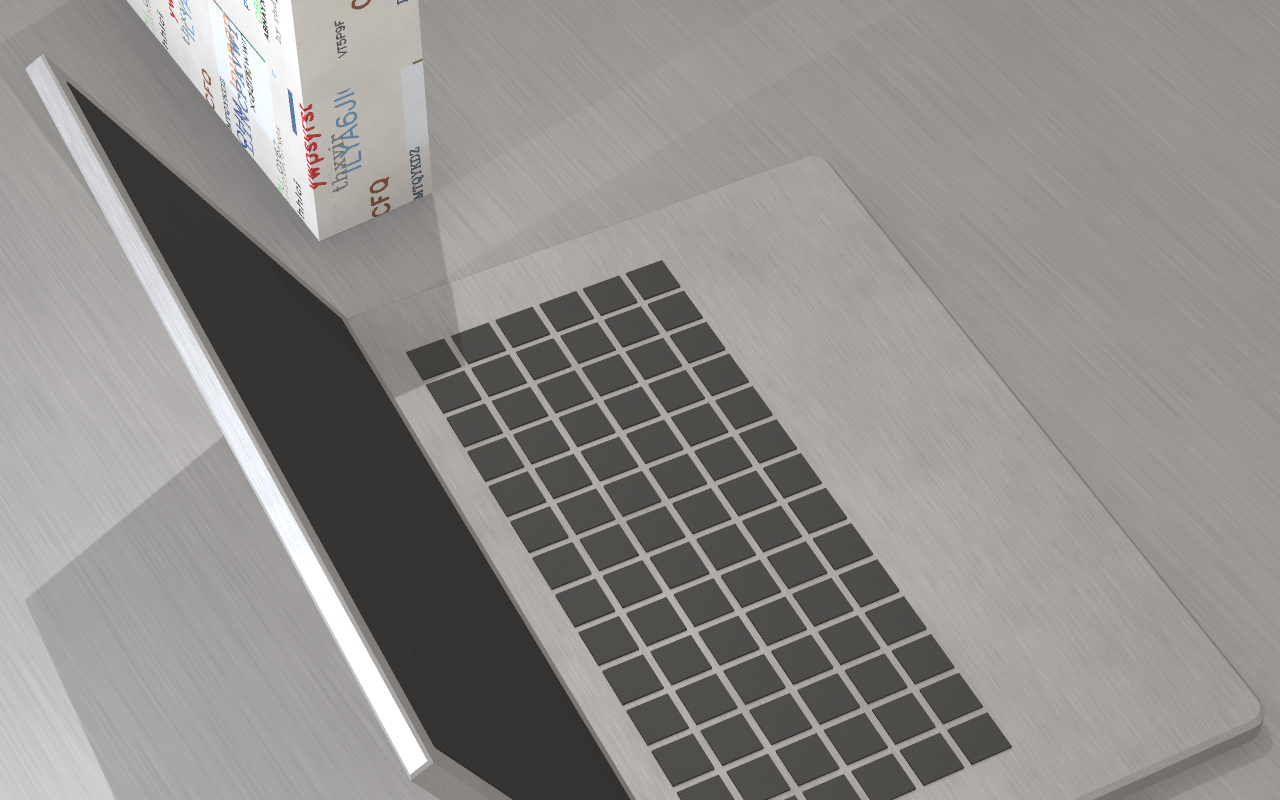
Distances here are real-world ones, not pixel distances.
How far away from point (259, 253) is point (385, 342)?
78 millimetres

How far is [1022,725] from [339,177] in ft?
1.178

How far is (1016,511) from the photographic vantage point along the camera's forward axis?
1.040 metres

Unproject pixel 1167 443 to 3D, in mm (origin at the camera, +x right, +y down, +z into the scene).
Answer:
(201, 17, 1078)

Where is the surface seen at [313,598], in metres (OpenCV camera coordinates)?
(-0.092, 0.056, 0.799)

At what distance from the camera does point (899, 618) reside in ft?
3.299

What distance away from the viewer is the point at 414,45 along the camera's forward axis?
3.636ft

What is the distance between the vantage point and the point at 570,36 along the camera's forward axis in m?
1.237

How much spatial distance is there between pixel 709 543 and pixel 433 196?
225mm

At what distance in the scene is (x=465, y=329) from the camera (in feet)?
3.615

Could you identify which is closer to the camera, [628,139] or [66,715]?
[66,715]

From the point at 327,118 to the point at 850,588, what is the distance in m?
0.282

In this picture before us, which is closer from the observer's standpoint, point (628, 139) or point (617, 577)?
point (617, 577)

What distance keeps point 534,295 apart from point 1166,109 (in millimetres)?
293

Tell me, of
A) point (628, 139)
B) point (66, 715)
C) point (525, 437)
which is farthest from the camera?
point (628, 139)

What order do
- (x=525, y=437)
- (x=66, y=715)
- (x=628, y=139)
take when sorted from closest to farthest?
(x=66, y=715) < (x=525, y=437) < (x=628, y=139)

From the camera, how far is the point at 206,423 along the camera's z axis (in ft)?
3.560

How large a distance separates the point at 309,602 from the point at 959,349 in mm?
269

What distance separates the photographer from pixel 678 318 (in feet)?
3.623

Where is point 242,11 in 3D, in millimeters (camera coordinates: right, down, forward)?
(-156, -153, 1113)

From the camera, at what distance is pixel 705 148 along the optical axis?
3.899ft

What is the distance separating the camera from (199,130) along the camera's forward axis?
119.6cm
